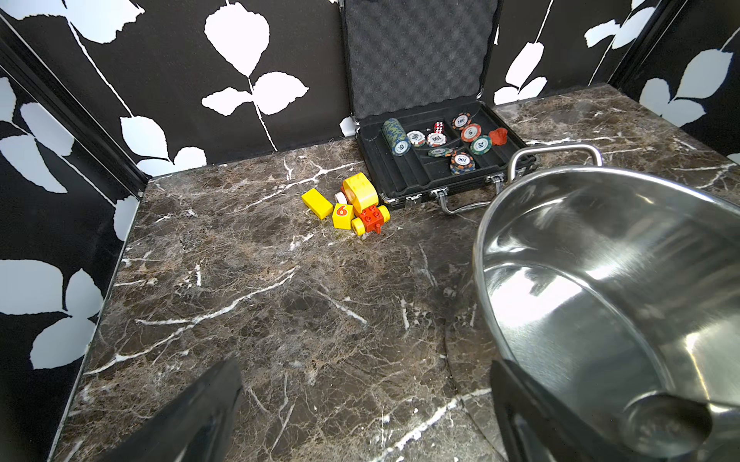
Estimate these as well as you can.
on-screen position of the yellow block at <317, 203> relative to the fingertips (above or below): above
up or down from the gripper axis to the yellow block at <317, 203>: down
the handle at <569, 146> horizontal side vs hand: right
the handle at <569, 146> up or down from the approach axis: up
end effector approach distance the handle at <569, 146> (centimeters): 21.7
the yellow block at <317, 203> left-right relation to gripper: left
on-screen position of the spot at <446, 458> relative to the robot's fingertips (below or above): below
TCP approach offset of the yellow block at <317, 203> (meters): 0.363
